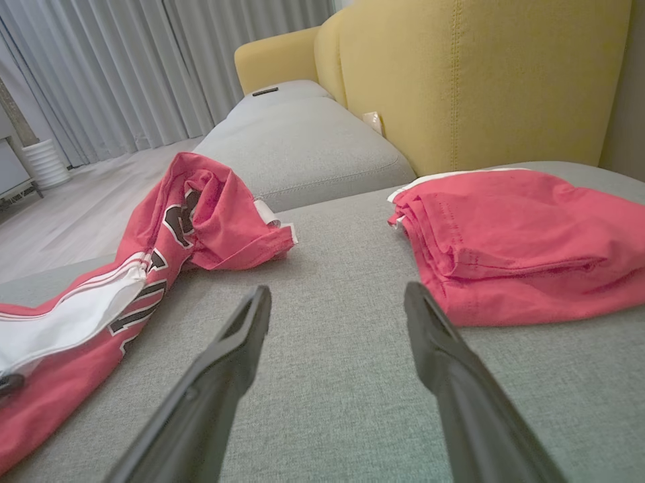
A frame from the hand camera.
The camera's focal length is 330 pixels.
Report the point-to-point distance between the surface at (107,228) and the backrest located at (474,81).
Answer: 1765 millimetres
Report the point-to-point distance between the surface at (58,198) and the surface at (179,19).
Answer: 1937 millimetres
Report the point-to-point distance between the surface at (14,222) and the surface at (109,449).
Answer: 2822 millimetres
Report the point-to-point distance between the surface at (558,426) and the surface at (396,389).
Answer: 75 millimetres
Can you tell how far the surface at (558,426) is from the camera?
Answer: 138 millimetres
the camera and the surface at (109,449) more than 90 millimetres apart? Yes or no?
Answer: yes
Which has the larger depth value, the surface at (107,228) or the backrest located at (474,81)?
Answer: the surface at (107,228)
